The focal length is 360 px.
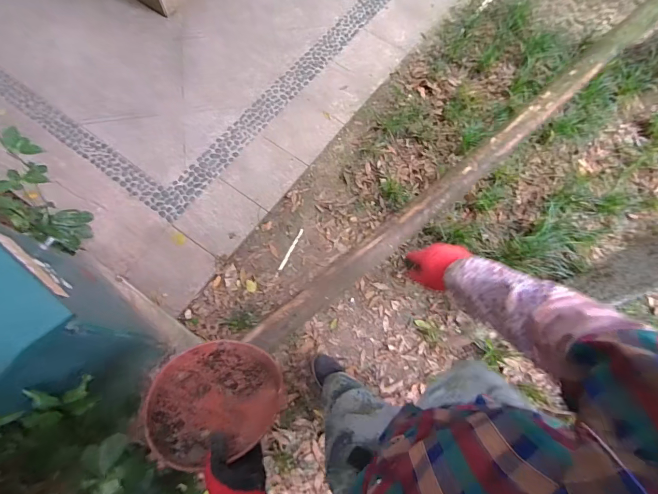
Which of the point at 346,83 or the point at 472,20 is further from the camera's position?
the point at 472,20

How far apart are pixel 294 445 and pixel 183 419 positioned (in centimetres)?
85.7

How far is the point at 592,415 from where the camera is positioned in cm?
32.9

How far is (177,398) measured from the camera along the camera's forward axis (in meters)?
0.655

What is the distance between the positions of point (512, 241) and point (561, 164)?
0.730 metres

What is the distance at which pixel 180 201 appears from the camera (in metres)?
1.666

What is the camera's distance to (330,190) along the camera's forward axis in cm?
169.7

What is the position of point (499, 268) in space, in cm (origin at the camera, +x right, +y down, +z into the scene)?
(26.2, 3.3, 54.9)

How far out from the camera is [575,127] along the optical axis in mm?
1870

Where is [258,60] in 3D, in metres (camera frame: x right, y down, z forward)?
(-0.385, -1.019, 1.957)

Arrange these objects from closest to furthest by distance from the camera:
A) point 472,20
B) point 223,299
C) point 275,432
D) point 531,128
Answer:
point 531,128 < point 275,432 < point 223,299 < point 472,20

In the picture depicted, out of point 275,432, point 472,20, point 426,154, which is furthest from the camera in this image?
point 472,20

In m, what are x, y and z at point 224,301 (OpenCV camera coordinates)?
(-0.446, 0.234, 1.526)

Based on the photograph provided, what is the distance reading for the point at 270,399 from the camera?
66.4 centimetres

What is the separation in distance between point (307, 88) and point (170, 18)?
0.921 meters

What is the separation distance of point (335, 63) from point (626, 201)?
1640 mm

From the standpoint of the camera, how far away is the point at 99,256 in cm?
152.1

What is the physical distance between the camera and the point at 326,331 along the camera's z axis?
1.494m

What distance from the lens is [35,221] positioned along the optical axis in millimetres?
1280

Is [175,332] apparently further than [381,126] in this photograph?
No

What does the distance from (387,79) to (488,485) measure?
79.22 inches

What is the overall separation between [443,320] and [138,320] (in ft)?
3.889

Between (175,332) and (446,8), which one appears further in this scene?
(446,8)
